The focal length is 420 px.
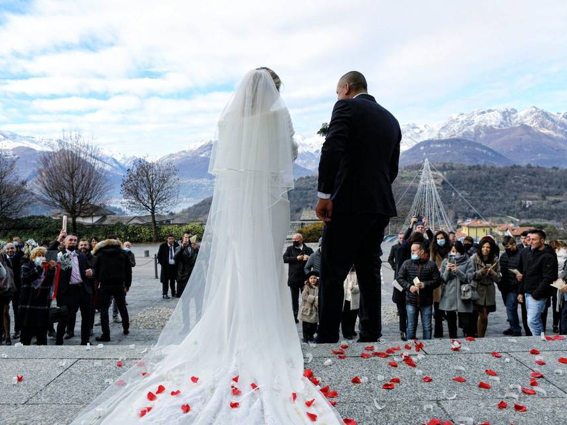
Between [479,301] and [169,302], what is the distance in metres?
9.39

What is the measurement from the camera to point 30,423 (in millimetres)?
2587

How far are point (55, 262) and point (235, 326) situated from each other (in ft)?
18.8

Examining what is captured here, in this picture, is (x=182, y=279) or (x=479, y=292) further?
(x=182, y=279)

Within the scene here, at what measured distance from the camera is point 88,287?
8.35m

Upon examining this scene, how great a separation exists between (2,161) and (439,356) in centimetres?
5064

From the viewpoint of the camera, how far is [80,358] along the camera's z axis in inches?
148

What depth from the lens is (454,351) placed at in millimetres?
3847

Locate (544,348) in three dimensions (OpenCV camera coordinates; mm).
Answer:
(2405, 1253, 3985)

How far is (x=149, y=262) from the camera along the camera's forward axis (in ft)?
82.2

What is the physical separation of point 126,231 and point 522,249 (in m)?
36.6

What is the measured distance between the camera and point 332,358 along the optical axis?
358cm

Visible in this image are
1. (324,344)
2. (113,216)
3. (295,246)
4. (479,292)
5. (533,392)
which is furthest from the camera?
(113,216)

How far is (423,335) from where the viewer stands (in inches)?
314

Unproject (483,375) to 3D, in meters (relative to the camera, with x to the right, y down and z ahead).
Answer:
(1.54, 1.26, 3.32)

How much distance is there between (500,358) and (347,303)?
4.77 meters

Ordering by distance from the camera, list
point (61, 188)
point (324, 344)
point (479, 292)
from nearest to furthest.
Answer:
point (324, 344) → point (479, 292) → point (61, 188)

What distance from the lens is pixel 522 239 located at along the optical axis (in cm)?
1148

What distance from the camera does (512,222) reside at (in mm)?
69621

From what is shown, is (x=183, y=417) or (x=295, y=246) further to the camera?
(x=295, y=246)

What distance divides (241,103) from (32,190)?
51.3 meters

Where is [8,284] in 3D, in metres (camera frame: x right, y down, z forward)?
(-5.43, 1.42, 8.19)

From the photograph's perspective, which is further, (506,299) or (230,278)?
(506,299)
